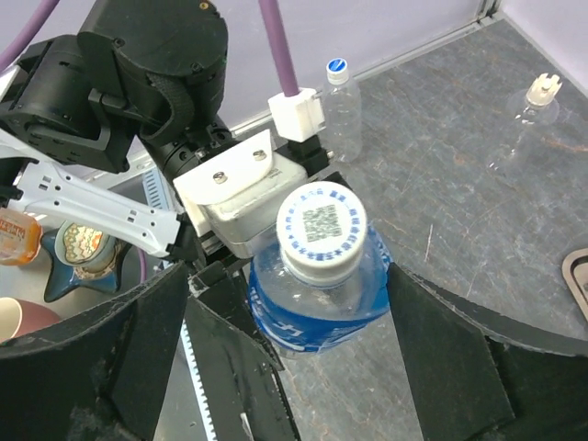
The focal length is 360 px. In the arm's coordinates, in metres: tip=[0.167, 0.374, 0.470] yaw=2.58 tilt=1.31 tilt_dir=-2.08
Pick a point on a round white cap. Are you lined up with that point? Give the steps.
Round white cap: at (322, 222)
Spot straight below the gripper: (287, 271)
Offset right in the image ≈ 0.018 m
Offset up in the image ≈ 0.003 m
Image right, in the arm's axes = (cos(yaw), sin(yaw)) = (cos(2.58), sin(2.58)) = (-0.846, 0.533)
Image up, in the arm's axes = (-sin(yaw), cos(yaw)) = (-0.533, -0.846)
Move = offset right × image right + offset up × image up = 0.018 × (-0.846, 0.533) + 0.003 × (-0.533, -0.846) = (-0.017, 0.007) m
New position = tip + move = (0.167, 0.374) + (-0.017, 0.007) = (0.150, 0.381) m
Distance to move = √((-0.017)² + 0.007²) = 0.018 m
Lined up (within 0.02 m)? 0.018 < 0.02, so yes
